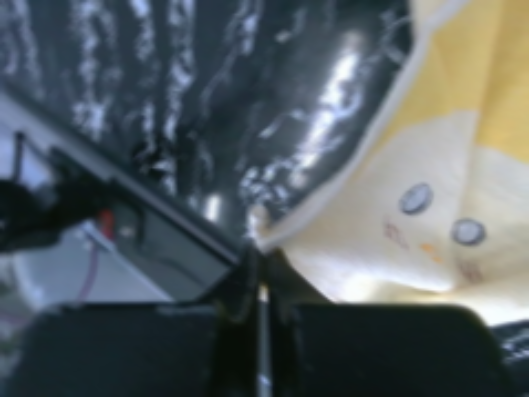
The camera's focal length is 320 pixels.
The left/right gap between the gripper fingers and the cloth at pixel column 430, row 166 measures 11 centimetres to the right.
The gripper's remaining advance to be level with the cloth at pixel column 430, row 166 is 7 centimetres.
